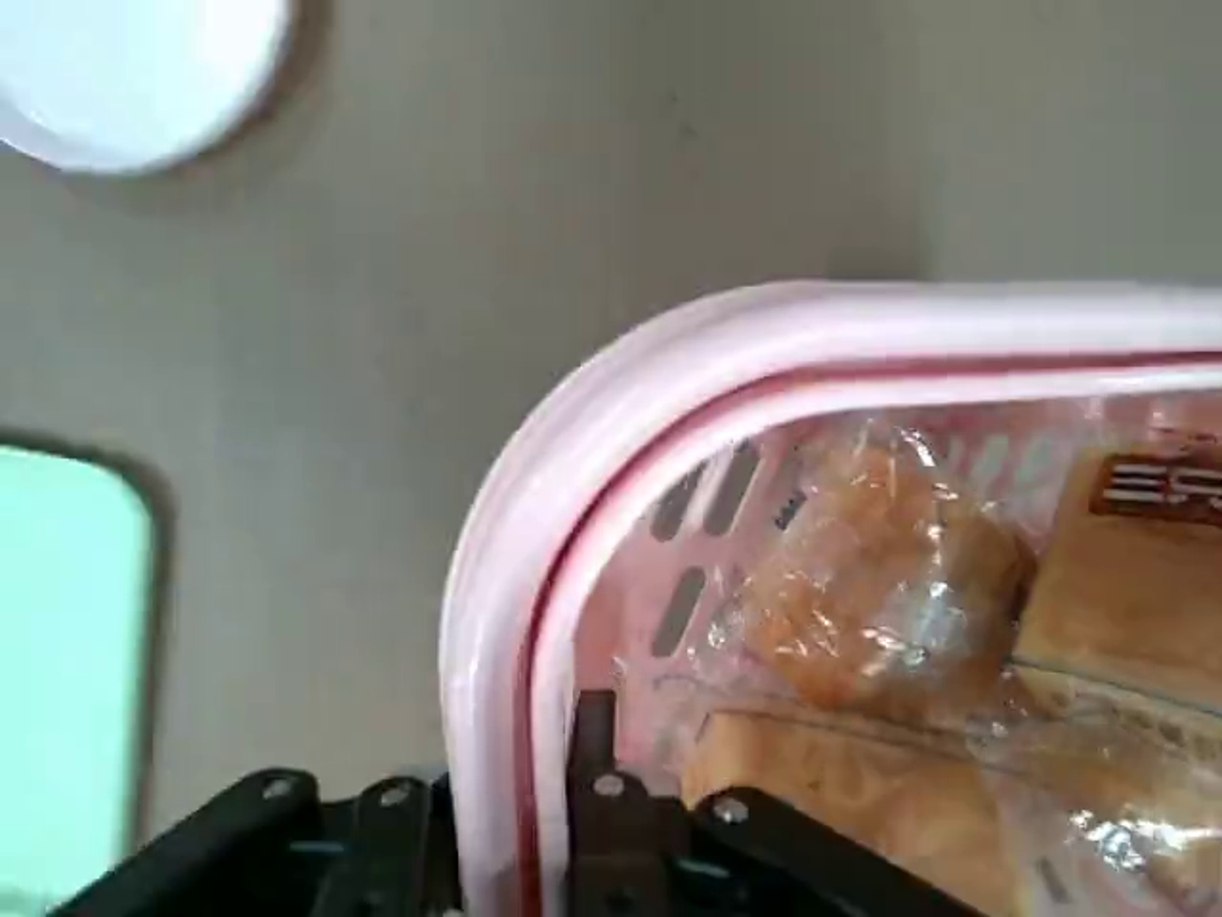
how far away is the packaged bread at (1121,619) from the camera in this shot 19.2 centimetres.
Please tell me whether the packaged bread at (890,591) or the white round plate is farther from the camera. The white round plate.
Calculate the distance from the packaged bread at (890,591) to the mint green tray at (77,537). 39.9 centimetres.
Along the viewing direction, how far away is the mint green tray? 38.5 centimetres.
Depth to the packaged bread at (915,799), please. 19.3 centimetres.
